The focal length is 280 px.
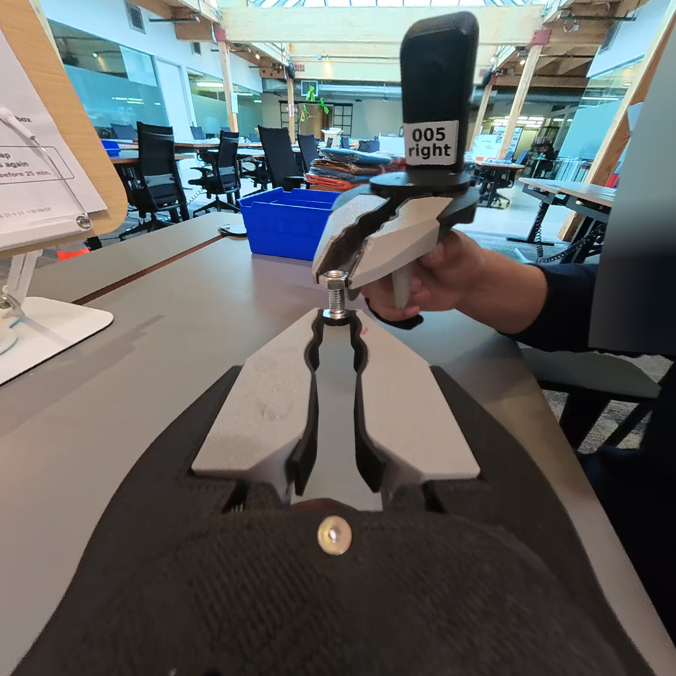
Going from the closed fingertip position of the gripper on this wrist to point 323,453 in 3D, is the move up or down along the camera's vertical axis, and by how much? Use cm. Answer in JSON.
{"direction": "down", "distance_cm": 10.6}

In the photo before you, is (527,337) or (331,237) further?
(527,337)

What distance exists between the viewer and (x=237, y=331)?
0.357 m

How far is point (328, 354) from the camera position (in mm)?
329

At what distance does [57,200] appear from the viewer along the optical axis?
0.875 ft

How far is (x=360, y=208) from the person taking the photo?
17.8 centimetres

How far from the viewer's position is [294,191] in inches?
27.44

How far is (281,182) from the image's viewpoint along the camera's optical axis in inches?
83.83

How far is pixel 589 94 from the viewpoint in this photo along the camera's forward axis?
493.7cm

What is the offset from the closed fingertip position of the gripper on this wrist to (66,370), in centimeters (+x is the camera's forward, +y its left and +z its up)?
(13.3, 27.2, -4.7)

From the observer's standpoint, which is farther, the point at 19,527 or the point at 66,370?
the point at 66,370

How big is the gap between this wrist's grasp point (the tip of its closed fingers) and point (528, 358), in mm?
416

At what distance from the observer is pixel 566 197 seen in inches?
98.64

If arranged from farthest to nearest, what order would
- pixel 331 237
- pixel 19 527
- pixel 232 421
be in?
pixel 19 527
pixel 331 237
pixel 232 421

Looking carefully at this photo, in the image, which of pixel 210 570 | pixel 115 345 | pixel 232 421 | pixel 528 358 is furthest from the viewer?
pixel 528 358

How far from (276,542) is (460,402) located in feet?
0.193

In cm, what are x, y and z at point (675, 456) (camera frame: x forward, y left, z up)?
(22.2, -26.5, -9.3)

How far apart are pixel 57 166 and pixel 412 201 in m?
0.335

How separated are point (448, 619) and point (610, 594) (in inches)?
8.31

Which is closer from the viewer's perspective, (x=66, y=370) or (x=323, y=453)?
(x=323, y=453)

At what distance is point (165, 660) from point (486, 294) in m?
0.298

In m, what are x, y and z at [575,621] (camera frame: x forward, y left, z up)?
(0.041, -0.034, -0.041)

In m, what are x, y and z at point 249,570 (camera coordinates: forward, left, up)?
(0.046, 0.014, -0.037)

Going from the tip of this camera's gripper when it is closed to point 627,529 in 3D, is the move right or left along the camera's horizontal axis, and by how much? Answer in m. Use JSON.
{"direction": "right", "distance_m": 0.239}

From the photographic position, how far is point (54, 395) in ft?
0.845

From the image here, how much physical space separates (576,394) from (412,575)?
0.497 meters

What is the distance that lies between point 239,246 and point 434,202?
1.790ft
